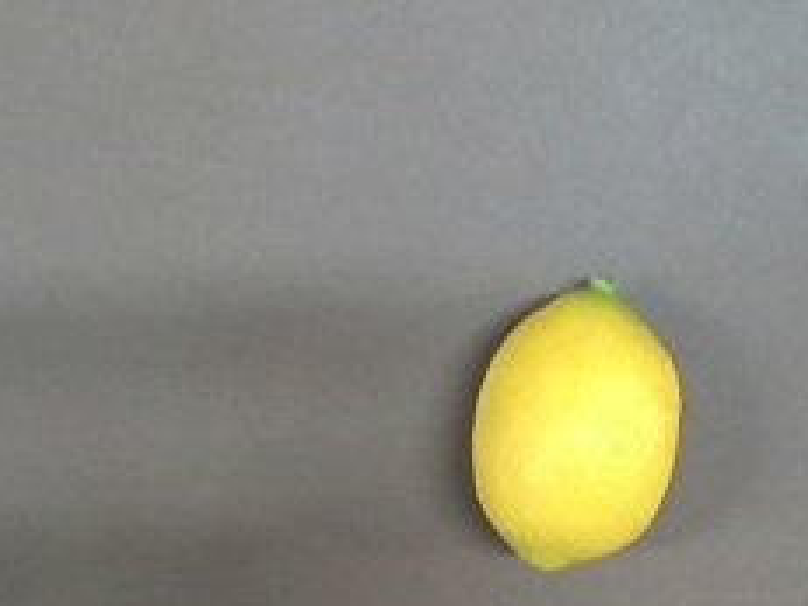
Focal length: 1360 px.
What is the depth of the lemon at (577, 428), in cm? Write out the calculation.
Physical span ~ 8.3 cm
Endpoints: (577, 288), (577, 562)
Apparent span = 562 - 288 = 274 px
Distance from the camera = focal length * physical span / apparent span = 1360 * 8.3 / 274 = 41.2 cm
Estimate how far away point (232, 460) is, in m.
0.463
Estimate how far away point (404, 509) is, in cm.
46.2
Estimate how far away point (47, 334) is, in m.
0.460
